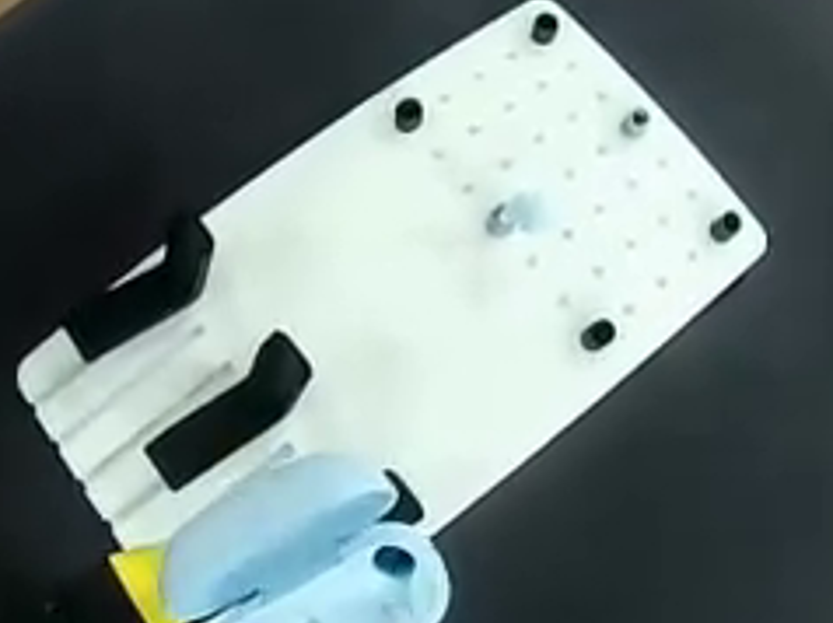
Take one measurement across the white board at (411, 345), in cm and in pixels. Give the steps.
True size ~ 15.8 cm
Opposite edges: (272, 168), (510, 471)
Apparent size = sqrt((510 - 272)**2 + (471 - 168)**2) = 385 px
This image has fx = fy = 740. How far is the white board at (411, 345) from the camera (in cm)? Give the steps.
Distance = focal length * true size / apparent size = 740 * 15.8 / 385 = 30.4 cm
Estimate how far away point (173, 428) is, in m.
0.26
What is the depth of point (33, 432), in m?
0.29
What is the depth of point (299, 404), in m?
0.28
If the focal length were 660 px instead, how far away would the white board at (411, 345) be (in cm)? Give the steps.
Distance = focal length * true size / apparent size = 660 * 15.8 / 385 = 27.1 cm
